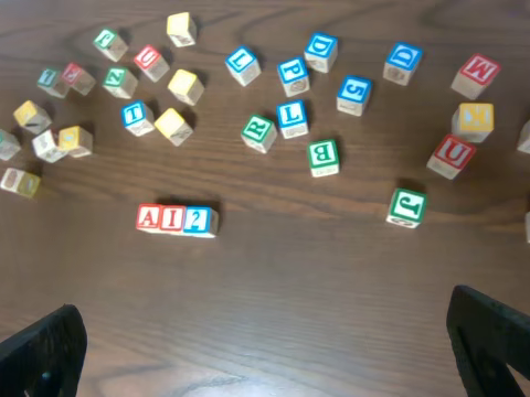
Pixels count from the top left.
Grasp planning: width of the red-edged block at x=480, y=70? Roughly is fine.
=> Looks like 0.03 m.
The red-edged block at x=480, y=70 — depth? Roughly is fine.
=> Somewhere near 0.37 m.
